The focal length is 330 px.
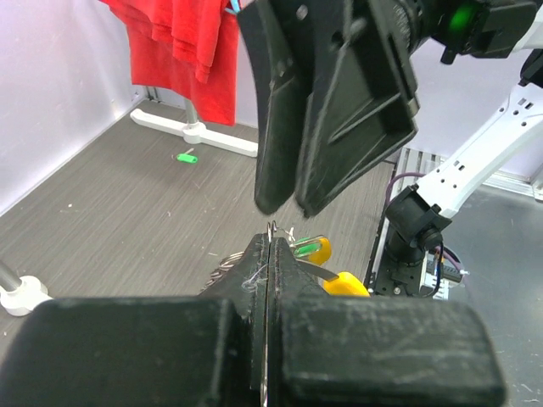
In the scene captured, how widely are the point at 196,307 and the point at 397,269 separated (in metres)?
0.593

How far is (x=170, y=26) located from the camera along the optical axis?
54.1cm

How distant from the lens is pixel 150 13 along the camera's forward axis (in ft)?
1.805

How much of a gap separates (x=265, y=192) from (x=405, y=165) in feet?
2.190

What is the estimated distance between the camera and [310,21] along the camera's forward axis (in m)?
0.177

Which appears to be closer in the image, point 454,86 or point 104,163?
point 454,86

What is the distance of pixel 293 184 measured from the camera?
0.618 ft

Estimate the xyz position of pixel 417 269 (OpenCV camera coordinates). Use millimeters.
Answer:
(252, 112, 574)

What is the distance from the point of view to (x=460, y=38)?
0.236 m

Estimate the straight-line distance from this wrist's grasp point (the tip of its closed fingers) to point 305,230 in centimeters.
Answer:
49.7

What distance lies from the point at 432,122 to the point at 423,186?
12.18 inches

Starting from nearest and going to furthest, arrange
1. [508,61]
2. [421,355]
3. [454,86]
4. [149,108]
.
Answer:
1. [421,355]
2. [508,61]
3. [454,86]
4. [149,108]

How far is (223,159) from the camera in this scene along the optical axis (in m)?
0.770

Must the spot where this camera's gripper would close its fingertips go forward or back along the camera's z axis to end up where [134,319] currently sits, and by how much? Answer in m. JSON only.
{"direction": "back", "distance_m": 0.115}

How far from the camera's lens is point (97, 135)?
32.53 inches

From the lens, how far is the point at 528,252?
2.007 ft

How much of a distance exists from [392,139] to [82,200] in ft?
2.237

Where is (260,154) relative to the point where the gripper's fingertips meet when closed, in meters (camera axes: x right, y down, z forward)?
(-0.004, -0.044, 0.030)

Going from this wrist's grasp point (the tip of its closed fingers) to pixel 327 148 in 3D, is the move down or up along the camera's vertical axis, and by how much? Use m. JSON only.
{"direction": "up", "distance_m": 0.043}

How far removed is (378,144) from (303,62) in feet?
0.213

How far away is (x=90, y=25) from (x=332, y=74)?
807 millimetres

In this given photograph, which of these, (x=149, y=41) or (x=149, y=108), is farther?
(x=149, y=108)

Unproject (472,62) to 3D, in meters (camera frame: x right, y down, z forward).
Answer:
(0.378, -0.269, 0.619)

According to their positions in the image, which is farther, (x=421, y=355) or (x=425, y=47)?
(x=425, y=47)

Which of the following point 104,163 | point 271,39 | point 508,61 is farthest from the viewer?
point 104,163

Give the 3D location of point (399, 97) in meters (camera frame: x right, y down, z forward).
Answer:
(0.065, -0.055, 0.170)

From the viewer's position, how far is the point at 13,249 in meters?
0.604
